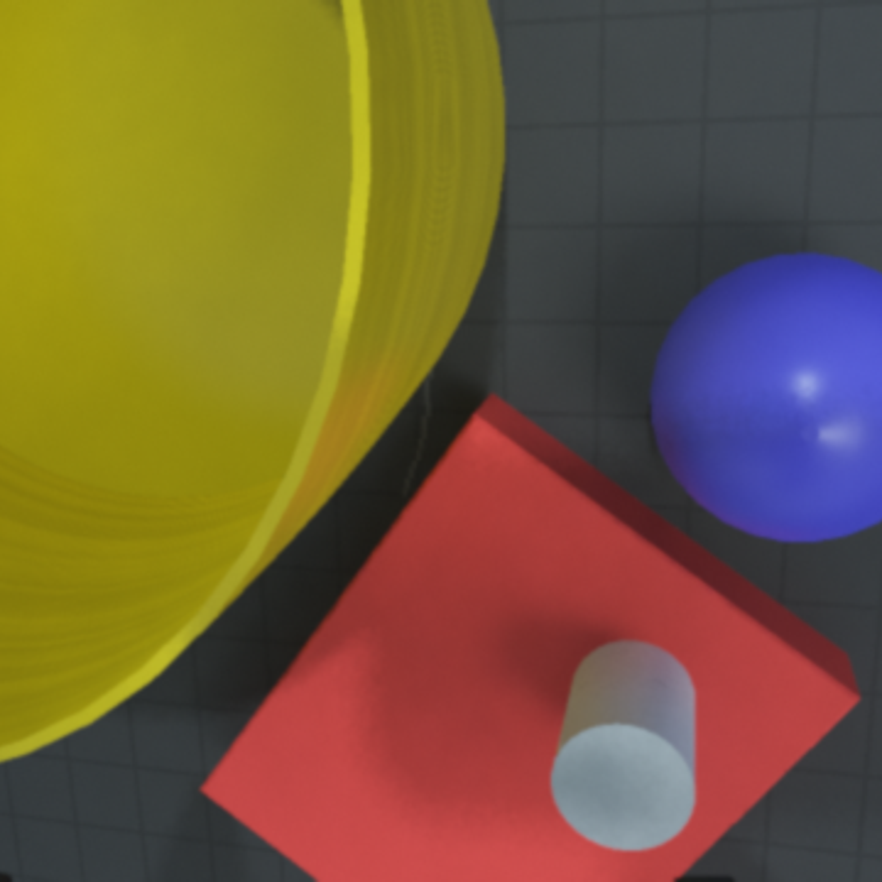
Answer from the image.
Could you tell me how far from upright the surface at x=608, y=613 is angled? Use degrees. ~90°
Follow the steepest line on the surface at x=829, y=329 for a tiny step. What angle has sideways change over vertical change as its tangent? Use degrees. ~53°
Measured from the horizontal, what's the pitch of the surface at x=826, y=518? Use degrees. ~43°
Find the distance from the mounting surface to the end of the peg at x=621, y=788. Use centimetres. ~2 centimeters
